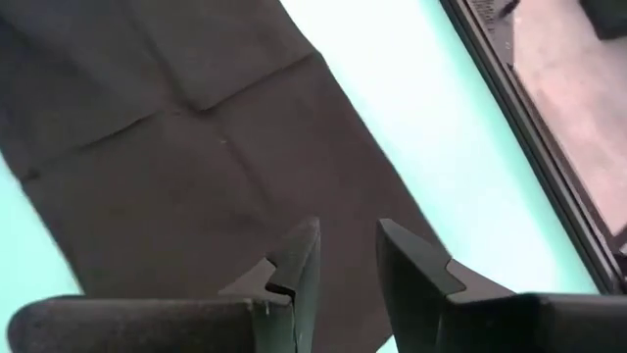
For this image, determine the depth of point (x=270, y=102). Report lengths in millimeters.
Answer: 254
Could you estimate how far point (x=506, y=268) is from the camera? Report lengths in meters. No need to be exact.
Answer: 0.29
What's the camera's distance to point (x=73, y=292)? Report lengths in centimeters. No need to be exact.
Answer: 19
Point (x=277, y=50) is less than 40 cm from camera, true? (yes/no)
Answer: yes
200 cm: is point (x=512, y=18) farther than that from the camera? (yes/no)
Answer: no
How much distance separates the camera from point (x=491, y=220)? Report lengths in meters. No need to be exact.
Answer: 0.30
